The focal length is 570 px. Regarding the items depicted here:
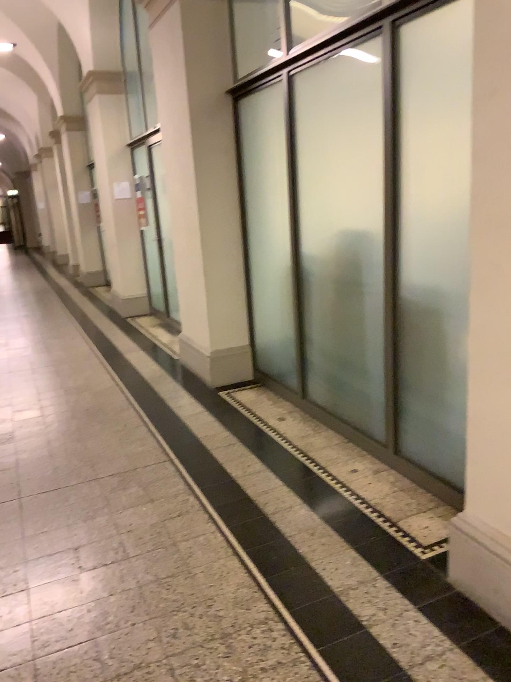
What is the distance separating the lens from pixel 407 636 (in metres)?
1.86

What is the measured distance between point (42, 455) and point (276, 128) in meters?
2.48

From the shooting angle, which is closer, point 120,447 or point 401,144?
point 401,144

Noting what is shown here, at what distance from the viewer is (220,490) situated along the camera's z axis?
2893mm

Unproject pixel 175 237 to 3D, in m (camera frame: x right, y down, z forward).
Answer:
(-0.62, -0.76, 4.50)

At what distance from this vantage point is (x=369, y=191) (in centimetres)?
280

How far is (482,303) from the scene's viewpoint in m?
1.77

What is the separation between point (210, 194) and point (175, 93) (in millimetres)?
744

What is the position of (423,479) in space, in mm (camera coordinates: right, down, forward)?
(820, 709, 2750)

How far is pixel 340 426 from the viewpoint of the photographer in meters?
3.48

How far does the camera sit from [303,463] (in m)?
3.11

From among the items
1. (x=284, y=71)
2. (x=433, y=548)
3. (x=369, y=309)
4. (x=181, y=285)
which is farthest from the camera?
(x=181, y=285)

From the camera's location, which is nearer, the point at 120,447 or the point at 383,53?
the point at 383,53

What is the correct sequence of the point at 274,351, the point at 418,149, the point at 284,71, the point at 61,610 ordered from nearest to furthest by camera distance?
the point at 61,610 < the point at 418,149 < the point at 284,71 < the point at 274,351

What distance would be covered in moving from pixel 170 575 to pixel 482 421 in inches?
52.3

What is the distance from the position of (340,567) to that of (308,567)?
0.12 m

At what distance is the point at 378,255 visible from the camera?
9.12 feet

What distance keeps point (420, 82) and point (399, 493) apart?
1.86 metres

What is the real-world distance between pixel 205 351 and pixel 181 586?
2484mm

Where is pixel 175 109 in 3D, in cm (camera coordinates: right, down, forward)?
(-57, -162, 410)

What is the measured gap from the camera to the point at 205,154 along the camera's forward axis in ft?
13.7

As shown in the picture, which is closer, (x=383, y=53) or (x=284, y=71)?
(x=383, y=53)

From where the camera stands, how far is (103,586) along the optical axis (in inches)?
86.7
